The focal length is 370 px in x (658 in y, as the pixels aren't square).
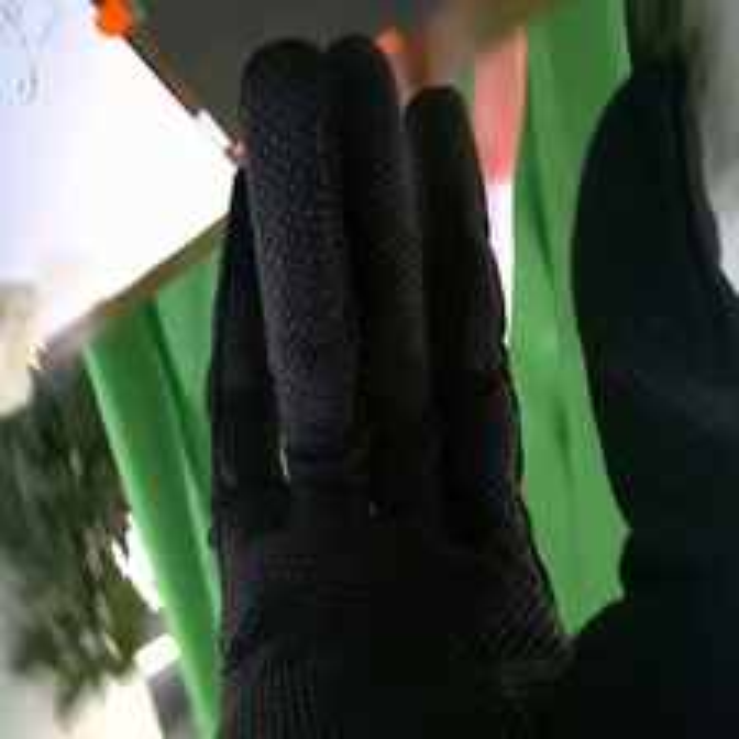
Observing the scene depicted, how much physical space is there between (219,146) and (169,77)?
72 millimetres

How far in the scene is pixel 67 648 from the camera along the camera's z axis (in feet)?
8.034

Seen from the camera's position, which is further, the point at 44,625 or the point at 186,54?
the point at 44,625

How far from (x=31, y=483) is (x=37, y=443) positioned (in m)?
0.147

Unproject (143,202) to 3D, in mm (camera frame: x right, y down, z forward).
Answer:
(-162, -65, 261)

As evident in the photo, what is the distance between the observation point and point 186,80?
194 mm

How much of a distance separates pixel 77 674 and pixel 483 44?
127.28 inches

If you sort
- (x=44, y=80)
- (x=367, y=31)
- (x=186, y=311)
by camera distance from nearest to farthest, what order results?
(x=44, y=80)
(x=367, y=31)
(x=186, y=311)

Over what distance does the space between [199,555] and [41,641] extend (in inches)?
71.69

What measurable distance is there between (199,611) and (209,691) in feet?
0.669

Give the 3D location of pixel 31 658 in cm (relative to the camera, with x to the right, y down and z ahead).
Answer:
(-219.2, 105.1, 237.8)

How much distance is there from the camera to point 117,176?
0.737ft

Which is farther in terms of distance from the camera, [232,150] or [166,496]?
[166,496]

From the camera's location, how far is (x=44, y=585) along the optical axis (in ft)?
7.878

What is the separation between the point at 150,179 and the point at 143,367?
1.335 meters

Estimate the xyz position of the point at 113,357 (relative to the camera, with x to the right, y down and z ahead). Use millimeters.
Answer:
(-927, -18, 1321)

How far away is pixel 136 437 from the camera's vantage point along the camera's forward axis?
4.454ft

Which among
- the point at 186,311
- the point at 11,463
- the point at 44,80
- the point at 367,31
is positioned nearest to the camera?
the point at 44,80

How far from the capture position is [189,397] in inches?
54.59

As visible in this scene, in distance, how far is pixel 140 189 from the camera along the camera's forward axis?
0.811 ft

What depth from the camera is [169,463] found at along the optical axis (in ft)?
4.645

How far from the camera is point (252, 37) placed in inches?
7.68

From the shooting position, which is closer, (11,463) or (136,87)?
(136,87)
